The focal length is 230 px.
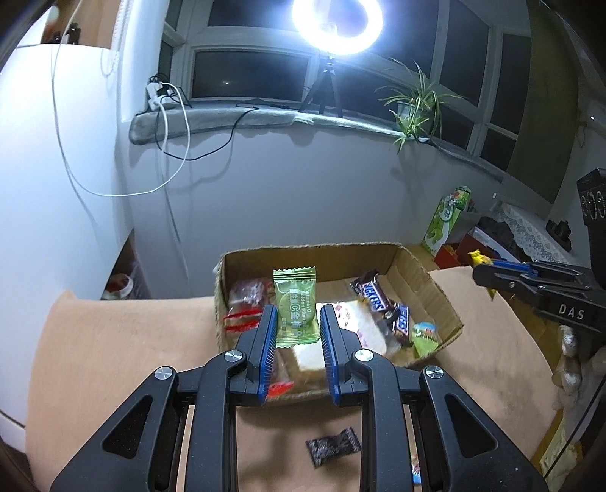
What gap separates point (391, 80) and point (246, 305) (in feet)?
5.183

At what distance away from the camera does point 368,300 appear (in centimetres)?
26.6

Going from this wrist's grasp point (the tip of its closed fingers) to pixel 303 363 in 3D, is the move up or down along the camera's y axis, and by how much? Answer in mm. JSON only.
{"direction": "down", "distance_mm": 64}

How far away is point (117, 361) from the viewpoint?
0.587ft

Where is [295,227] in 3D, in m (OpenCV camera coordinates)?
(-0.011, -0.075, 0.726)

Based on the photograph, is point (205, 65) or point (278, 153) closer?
point (278, 153)

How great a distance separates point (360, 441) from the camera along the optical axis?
163 mm

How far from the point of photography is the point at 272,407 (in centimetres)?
18.7

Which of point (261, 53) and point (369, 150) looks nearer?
point (369, 150)

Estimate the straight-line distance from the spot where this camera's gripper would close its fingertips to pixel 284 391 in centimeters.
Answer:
9.9

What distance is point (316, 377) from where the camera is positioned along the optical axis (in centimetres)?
18.6

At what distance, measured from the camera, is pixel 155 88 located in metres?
0.490

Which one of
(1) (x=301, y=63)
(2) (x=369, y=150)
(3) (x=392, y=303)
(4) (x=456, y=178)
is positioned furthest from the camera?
(1) (x=301, y=63)

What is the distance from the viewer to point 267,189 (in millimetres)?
627

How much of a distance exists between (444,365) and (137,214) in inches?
30.83

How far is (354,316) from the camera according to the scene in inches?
9.51

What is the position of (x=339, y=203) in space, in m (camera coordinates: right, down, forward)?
(0.128, -0.150, 0.713)

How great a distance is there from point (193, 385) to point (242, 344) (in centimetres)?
2.8

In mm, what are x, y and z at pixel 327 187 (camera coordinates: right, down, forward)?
(84, -190, 669)

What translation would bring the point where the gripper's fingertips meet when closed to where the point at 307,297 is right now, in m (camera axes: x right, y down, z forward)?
(0.005, -0.009, 0.000)

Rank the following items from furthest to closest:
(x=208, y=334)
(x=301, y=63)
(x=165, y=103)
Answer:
(x=301, y=63) > (x=165, y=103) > (x=208, y=334)

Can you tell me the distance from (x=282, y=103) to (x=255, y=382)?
1.392 m

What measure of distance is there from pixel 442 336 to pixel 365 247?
0.162 meters

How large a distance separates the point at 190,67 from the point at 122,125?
0.793 meters

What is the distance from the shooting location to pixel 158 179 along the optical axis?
1.708 ft

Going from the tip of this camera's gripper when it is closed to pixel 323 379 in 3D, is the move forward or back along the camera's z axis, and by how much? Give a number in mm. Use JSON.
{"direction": "forward", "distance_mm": 57}

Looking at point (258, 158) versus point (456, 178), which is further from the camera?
point (456, 178)
